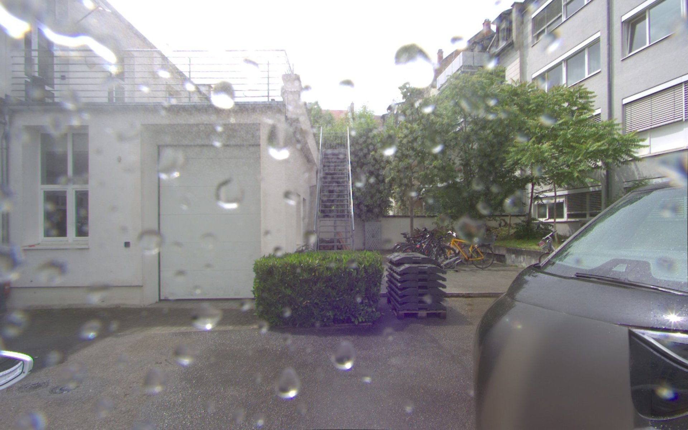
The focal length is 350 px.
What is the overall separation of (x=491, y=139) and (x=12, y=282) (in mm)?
14107

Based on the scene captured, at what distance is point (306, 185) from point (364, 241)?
773 cm

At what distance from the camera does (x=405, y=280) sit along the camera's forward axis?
18.4ft

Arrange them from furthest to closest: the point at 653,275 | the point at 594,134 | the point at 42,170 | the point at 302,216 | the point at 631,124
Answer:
the point at 631,124 > the point at 594,134 > the point at 302,216 > the point at 42,170 > the point at 653,275

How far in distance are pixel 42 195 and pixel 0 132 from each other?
1364 millimetres

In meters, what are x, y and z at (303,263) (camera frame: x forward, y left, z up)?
(5.26, 0.61, -0.61)

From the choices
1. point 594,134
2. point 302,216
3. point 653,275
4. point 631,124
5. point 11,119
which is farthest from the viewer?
point 631,124

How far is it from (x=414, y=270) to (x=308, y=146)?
552 centimetres

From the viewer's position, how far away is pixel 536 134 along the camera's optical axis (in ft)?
40.4

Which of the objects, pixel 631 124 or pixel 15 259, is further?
pixel 631 124

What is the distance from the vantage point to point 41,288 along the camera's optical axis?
7.23m

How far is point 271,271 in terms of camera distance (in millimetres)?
5367

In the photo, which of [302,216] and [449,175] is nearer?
[302,216]

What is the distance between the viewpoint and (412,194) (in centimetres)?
1416

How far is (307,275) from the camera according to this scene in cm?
517

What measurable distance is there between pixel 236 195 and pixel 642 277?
7.33 m

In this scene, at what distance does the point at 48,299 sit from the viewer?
23.7 feet

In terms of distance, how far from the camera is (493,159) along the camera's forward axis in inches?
519

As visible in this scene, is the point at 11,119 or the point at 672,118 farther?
the point at 672,118

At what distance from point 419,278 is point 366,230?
12.3 meters

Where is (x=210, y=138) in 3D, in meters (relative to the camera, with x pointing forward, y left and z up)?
(7.89, 2.99, 1.80)

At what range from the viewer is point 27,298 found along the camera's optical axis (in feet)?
23.7

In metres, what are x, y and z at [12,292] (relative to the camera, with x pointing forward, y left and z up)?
(7.20, 6.80, -1.41)
